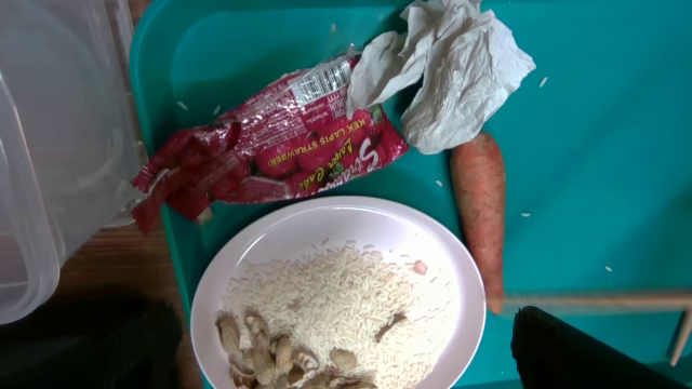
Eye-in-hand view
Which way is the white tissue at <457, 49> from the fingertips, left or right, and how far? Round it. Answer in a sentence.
Taken left-right from the claw, the white tissue at <457, 49> is located 0.04 meters to the right.
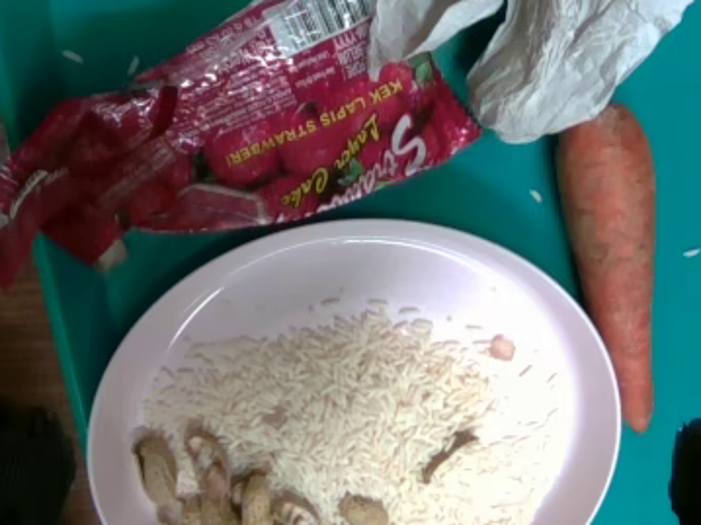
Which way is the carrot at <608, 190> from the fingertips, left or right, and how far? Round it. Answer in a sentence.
Taken left-right from the claw, the carrot at <608, 190> is located 0.07 meters to the right.
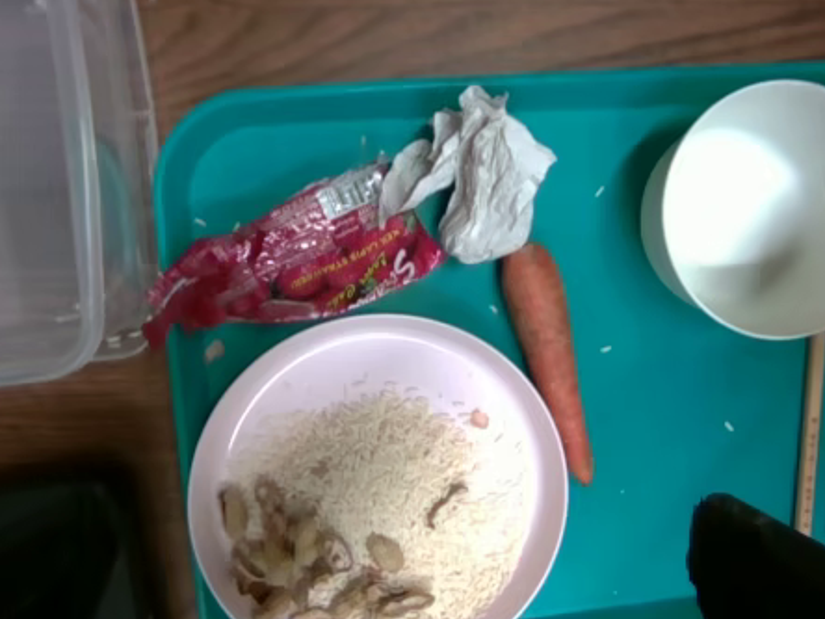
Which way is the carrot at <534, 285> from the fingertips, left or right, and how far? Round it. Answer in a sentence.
Taken left-right from the claw, the carrot at <534, 285> is located 0.06 meters to the right.
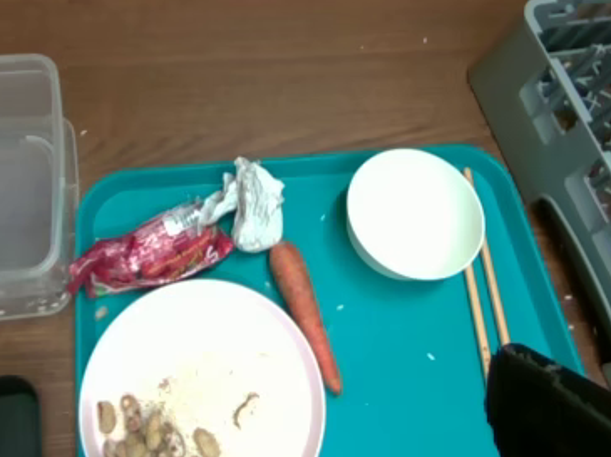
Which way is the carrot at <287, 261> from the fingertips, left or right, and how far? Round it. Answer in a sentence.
Taken left-right from the claw, the carrot at <287, 261> is located 0.05 meters to the right.
